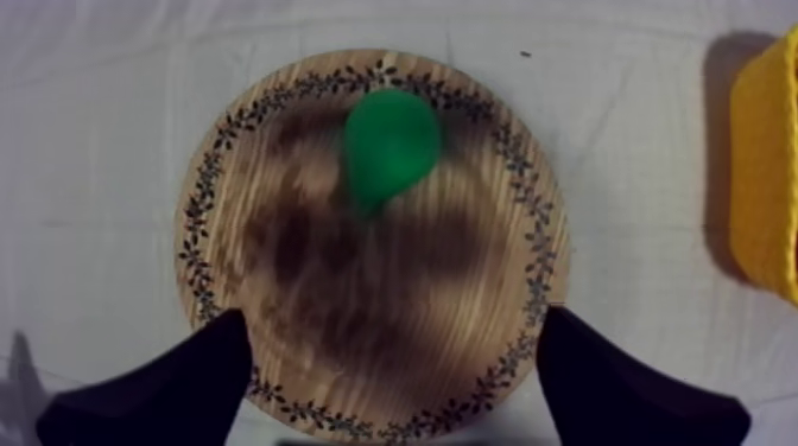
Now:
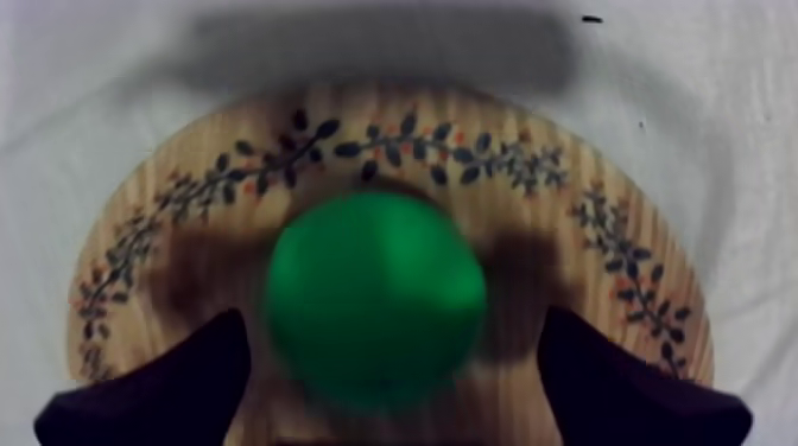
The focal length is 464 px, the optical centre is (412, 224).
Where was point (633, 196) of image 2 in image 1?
[525, 133]
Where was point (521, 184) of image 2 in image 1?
[470, 115]
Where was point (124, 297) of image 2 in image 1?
[252, 127]
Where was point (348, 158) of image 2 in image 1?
[396, 85]
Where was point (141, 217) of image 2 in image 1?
[283, 89]
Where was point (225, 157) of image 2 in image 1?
[338, 70]
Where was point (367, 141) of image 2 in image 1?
[406, 80]
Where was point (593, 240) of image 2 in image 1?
[501, 150]
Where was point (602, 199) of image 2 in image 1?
[508, 131]
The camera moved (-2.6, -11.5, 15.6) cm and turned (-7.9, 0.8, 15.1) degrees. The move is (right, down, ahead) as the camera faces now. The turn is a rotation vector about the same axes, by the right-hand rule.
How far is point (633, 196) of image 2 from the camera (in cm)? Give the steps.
Same point in image 1: (525, 133)
Lens distortion: too large to triangulate
Estimated depth ≈ 14.8 cm
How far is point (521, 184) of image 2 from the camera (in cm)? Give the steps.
Same point in image 1: (470, 115)
Lens distortion: small
Without the rotation = (470, 115) rotated by (7.9, -0.8, -15.1) degrees = (426, 34)
Disparity in y = 34 - 184 = -150 px
Pixels from centre = 34 - 224 = -190 px
Depth = (focal length · move down - pixels from centre · move ahead) / disparity = (464 · (-11.5) - (-190) · 15.6) / (-150) = (-5336 - (-2964)) / (-150) = -2372 / (-150) = 15.8 cm
